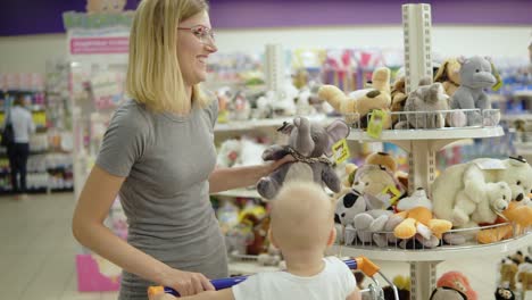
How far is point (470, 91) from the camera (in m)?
2.676
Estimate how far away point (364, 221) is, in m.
2.517
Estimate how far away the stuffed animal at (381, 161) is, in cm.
294.3
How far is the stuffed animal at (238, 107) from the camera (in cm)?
481.6
